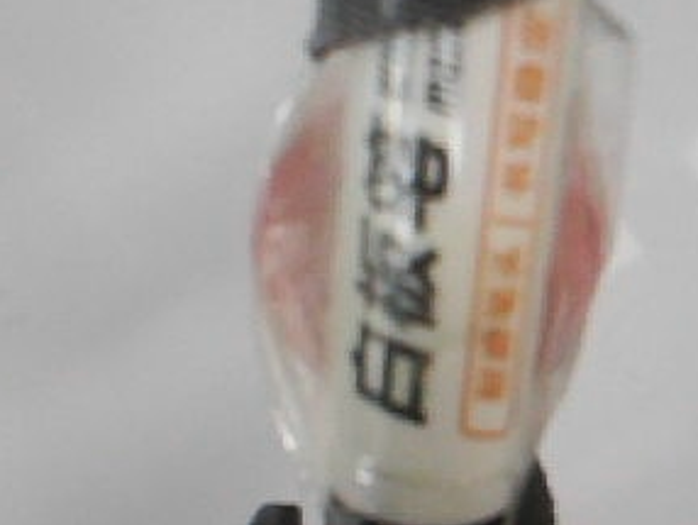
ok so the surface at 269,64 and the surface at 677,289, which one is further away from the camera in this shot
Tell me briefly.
The surface at 677,289, I'd say.
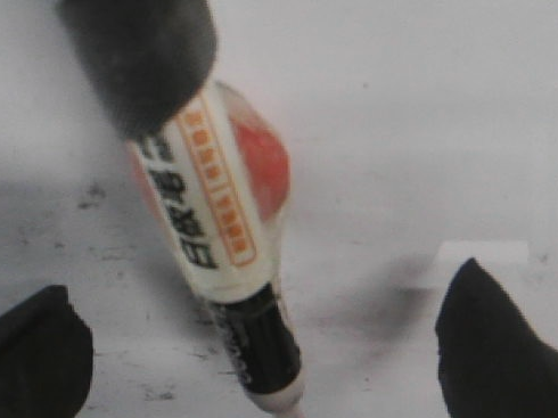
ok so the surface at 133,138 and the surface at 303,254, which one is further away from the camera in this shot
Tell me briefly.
The surface at 303,254, I'd say.
